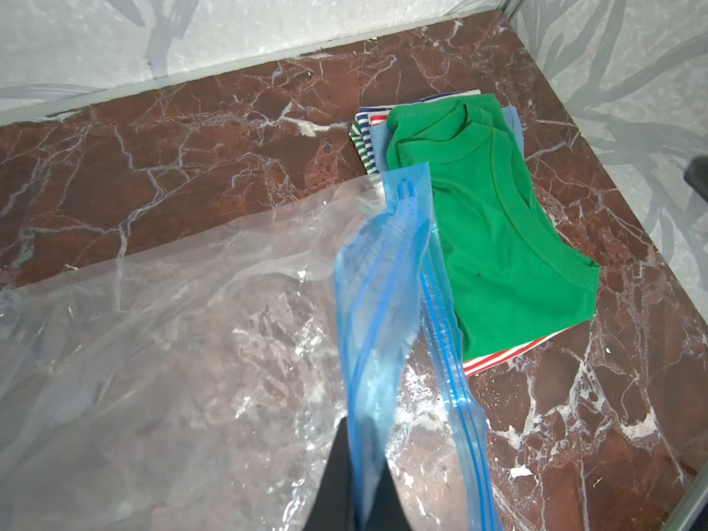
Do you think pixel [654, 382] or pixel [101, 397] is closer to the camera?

pixel [101, 397]

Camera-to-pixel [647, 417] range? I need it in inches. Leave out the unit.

15.2

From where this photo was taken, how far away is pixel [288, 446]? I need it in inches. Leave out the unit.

11.1

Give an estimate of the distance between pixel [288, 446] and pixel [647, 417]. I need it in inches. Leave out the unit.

18.1

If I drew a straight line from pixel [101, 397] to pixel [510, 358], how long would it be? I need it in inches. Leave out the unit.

16.7

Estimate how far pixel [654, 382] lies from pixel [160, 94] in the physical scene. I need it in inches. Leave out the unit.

28.3

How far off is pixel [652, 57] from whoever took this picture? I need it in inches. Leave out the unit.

17.2

